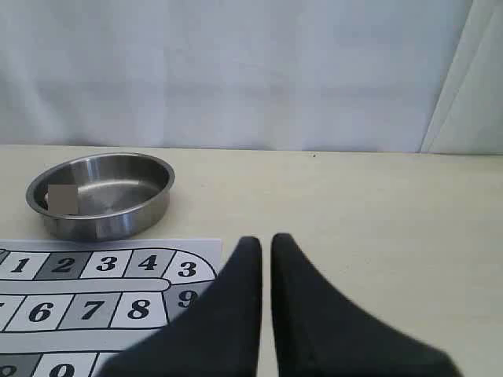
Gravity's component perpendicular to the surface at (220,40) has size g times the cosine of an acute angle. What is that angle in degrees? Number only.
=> 88
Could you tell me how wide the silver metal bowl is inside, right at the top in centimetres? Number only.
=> 17.0
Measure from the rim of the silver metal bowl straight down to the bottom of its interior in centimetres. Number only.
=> 4.5
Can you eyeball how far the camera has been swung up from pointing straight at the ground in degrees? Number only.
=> 61
